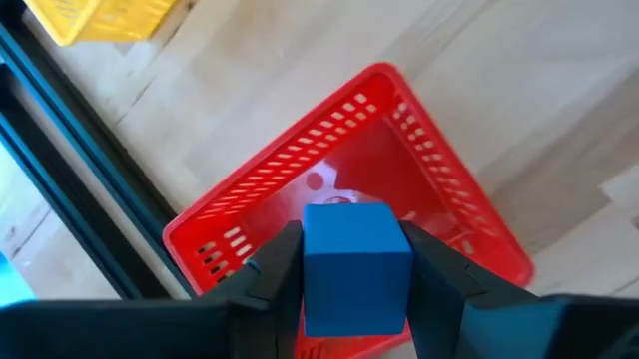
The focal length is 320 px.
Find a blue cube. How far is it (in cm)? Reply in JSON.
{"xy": [356, 261], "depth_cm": 8.2}
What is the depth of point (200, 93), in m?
0.230
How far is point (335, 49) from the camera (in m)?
0.200
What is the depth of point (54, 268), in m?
0.299
